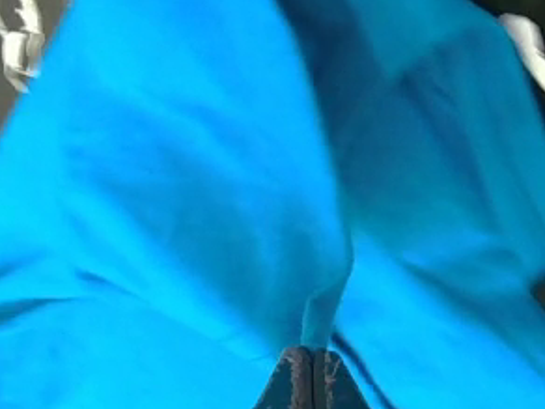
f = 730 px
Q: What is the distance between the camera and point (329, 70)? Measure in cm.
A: It's about 22.0 centimetres away.
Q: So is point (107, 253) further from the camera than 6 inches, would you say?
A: yes
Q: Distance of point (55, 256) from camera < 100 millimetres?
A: no
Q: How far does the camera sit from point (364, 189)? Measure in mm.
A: Around 224 millimetres.
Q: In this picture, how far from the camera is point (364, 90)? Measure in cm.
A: It's about 21.6 centimetres away.
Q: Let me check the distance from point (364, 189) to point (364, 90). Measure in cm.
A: Somewhere around 3.0 centimetres.
